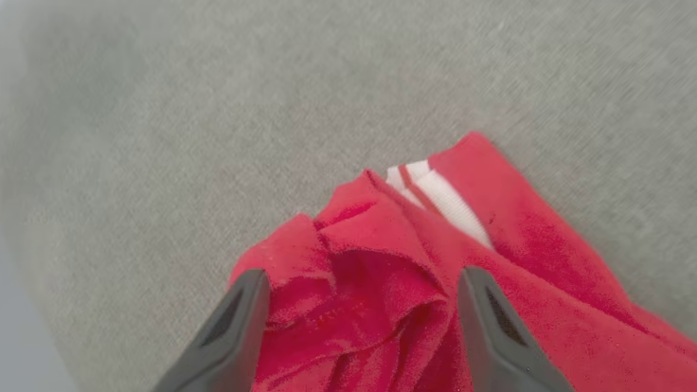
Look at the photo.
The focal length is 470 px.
the bunched red cloth at column 353, row 314 camera distance (inches): 5.3
the bunched red cloth at column 353, row 314 to point column 226, row 199 dist (inches): 5.6
viewer distance to point column 183, row 378 (inches): 3.0
